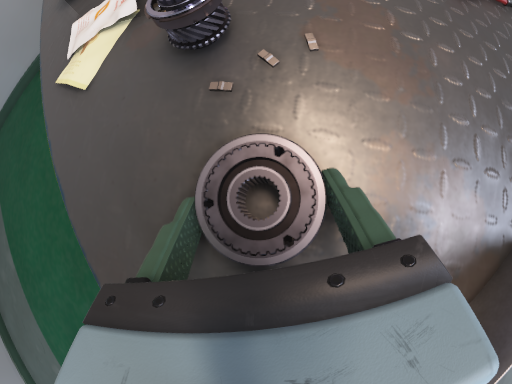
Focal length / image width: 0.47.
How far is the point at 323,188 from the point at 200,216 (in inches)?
2.93

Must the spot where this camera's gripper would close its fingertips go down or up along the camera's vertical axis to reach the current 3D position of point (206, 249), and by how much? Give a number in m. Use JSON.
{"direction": "down", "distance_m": 0.038}

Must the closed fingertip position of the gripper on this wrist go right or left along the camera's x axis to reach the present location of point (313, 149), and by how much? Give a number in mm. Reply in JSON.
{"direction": "right", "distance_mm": 37}

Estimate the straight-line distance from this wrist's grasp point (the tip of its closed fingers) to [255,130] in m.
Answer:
0.050

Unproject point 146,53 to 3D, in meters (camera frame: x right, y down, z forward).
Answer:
(-0.110, -0.139, 0.196)

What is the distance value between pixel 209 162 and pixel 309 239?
7.5 cm

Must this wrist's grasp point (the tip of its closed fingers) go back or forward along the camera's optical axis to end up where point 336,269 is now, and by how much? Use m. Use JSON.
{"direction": "back", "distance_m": 0.094}

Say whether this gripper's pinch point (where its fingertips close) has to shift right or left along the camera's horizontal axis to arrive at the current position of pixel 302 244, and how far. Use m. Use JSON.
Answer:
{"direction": "right", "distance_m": 0.023}

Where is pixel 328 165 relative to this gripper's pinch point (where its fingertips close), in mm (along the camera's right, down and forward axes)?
(47, -21, 6)

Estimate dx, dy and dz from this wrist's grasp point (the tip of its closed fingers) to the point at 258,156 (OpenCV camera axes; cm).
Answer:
(-0.1, -2.4, -1.2)

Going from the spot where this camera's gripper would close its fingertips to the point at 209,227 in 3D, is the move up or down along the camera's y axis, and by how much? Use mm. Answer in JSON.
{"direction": "down", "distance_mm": 18}

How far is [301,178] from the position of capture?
0.135 metres

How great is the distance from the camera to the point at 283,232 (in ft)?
0.438

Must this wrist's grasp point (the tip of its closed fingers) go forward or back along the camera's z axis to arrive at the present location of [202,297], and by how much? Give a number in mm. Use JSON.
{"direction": "back", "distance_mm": 92}

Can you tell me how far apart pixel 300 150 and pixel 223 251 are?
7.4cm

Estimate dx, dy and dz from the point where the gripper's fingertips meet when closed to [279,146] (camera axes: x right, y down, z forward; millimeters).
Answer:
(11, -30, -12)

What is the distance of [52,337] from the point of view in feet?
2.969

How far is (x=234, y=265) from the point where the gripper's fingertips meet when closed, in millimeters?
52

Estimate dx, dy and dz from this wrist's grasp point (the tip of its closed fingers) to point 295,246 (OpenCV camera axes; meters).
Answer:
(0.019, 0.028, -0.021)

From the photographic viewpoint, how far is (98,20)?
21.0 cm
